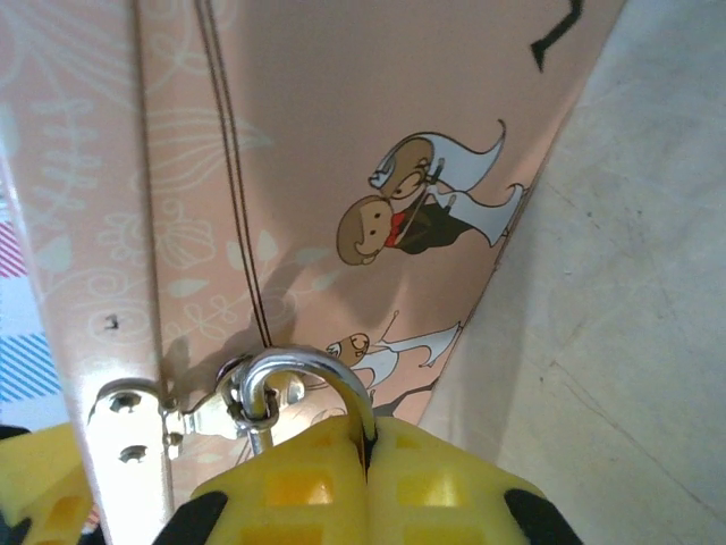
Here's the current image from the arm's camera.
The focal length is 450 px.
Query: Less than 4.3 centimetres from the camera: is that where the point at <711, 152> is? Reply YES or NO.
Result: NO
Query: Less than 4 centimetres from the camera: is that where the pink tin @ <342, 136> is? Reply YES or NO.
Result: NO
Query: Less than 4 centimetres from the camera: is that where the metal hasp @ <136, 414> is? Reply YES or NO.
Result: NO
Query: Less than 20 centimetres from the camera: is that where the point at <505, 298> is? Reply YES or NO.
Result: YES
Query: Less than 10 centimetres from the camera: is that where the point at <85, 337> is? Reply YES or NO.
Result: YES
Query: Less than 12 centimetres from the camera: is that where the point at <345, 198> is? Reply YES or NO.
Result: YES
